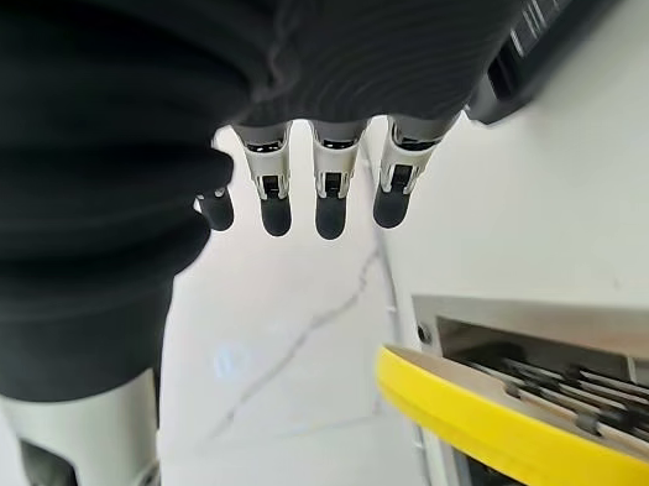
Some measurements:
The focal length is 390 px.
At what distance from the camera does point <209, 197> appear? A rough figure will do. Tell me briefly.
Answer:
The depth of point <209, 197> is 17 cm.
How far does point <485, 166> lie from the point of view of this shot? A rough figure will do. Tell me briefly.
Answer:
Point <485, 166> appears at a camera distance of 35 cm.
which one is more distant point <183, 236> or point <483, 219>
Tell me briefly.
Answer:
Of point <183, 236> and point <483, 219>, the one with the larger depth is point <483, 219>.
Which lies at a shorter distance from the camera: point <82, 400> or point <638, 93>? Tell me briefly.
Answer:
Weighing point <82, 400> against point <638, 93> for camera distance, the nearer is point <82, 400>.
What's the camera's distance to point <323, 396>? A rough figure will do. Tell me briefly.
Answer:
From where the picture was taken, point <323, 396> is about 57 cm away.
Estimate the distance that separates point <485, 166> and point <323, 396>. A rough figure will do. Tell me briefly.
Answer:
The Euclidean distance from point <485, 166> to point <323, 396> measures 40 cm.
